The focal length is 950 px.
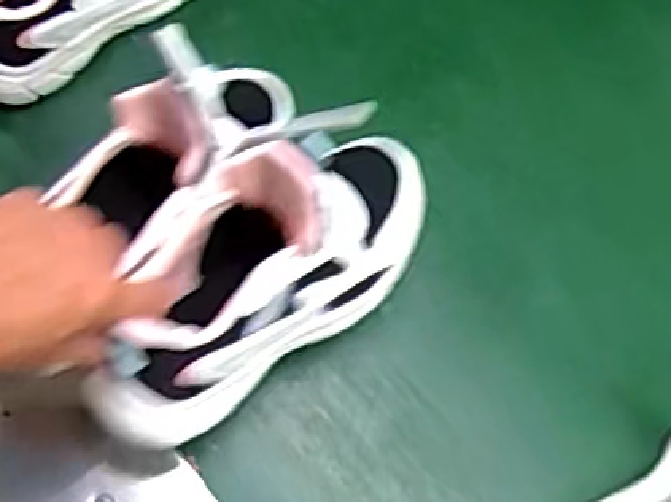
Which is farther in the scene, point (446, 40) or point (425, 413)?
point (446, 40)

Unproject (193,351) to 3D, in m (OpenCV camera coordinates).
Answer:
(-0.079, 0.055, 0.519)

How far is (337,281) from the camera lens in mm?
592

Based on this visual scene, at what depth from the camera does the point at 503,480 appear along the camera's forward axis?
2.180 feet

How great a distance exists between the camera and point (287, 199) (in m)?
0.526

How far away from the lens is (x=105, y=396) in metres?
0.543

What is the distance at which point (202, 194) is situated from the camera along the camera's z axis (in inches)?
21.09

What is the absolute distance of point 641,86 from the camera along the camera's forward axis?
773 millimetres

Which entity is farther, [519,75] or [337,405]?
[519,75]

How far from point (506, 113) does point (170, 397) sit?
366 millimetres

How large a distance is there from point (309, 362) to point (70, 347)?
228 mm

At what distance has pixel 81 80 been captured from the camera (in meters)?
0.726

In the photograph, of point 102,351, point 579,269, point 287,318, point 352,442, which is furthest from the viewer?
point 579,269

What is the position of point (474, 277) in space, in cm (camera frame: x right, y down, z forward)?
(10.0, 1.8, 72.4)

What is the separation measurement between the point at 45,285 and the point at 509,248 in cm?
39.6

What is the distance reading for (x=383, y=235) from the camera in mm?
621

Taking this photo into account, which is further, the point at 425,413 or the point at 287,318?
the point at 425,413

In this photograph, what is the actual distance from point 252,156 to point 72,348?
0.477 ft

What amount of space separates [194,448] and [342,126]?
260 mm

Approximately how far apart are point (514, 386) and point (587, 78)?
25.3 cm

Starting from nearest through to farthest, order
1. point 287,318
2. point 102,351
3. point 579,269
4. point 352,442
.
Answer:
point 102,351 → point 287,318 → point 352,442 → point 579,269

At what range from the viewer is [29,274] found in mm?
442

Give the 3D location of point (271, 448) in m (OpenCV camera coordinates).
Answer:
(-0.045, 0.132, 0.646)
